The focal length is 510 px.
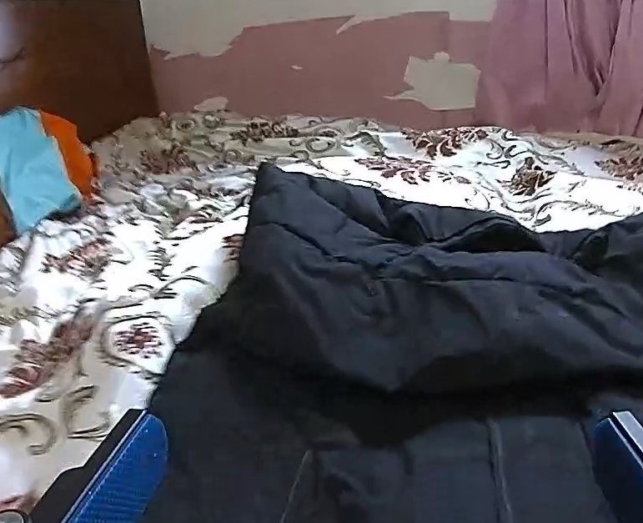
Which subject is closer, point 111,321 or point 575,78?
point 111,321

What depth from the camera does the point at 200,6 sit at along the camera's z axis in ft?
5.052

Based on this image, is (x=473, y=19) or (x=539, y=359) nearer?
(x=539, y=359)

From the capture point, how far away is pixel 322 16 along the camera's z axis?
145.2cm

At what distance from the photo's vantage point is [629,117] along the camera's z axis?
1.212m

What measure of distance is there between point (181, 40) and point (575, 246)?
1.514 metres

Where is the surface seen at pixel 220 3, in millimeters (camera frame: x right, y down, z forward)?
(-349, -840, 1520)

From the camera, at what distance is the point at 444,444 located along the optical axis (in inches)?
11.52

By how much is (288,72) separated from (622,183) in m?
1.132

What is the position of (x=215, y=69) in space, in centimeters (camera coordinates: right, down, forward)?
(-36.4, -63.7, 161.6)

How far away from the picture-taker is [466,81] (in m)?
1.396

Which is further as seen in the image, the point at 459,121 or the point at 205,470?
the point at 459,121

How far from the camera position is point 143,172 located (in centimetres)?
124.8

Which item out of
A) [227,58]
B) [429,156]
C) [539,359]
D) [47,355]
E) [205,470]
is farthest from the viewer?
[227,58]

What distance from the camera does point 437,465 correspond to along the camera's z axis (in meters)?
0.272

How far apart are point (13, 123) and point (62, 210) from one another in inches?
9.95

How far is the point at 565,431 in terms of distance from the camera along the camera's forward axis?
28.3 centimetres

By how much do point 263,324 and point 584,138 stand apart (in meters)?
1.194

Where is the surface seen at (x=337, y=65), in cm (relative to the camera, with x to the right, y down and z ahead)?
(3.9, -60.0, 150.2)

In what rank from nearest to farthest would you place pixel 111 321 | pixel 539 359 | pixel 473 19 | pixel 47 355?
pixel 539 359
pixel 111 321
pixel 47 355
pixel 473 19

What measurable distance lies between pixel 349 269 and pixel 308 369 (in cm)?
9.9

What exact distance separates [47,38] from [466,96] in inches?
47.47

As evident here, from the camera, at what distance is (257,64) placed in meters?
1.571
